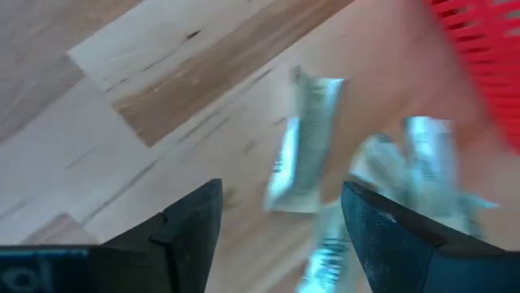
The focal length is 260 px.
Which lateral direction decreases the gripper's distance from the bright red low-walled plastic basket located at (x=479, y=21)?
Answer: right
right or left: where does the packet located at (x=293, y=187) have to go to get to the bright red low-walled plastic basket located at (x=479, y=21)?
Answer: right
can you tell me if the packet is down or up from the bright red low-walled plastic basket located at (x=479, y=21) in the picture?
Answer: down
